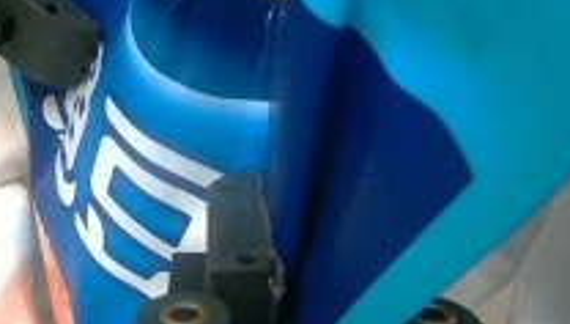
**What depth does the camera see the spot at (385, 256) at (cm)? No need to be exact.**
I'd say 6 cm.

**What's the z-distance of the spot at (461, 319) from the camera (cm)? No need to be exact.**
About 8 cm from the camera.

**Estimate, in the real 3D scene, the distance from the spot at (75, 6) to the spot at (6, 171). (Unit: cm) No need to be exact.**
Approximately 12 cm.

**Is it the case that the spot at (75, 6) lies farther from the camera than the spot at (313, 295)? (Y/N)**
Y

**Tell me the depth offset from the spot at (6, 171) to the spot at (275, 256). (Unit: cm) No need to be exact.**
Looks like -15 cm.

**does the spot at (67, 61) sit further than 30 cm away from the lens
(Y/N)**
N

